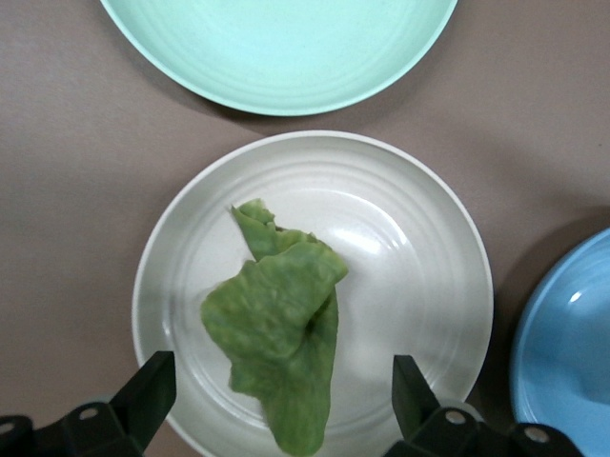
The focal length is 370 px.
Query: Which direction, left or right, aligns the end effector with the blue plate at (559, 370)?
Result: Right
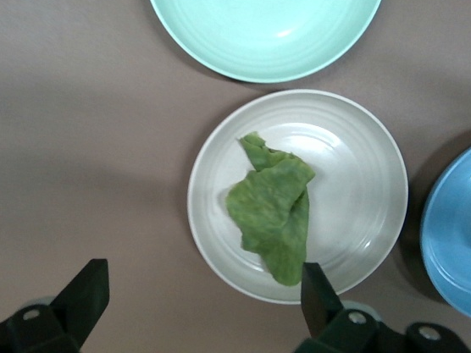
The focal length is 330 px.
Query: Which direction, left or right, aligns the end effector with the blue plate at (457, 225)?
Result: Right
